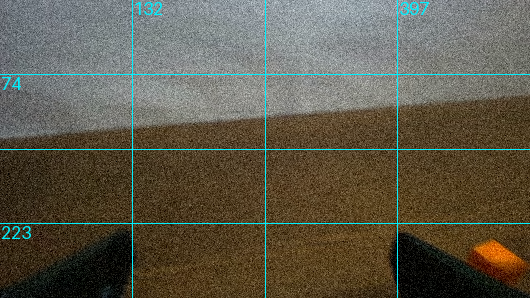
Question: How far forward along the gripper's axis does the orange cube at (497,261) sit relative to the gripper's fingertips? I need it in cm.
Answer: About 9.6 cm, forward only.

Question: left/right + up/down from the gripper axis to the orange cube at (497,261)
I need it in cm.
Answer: I'd say 18.9 cm to the right and 10.4 cm down.

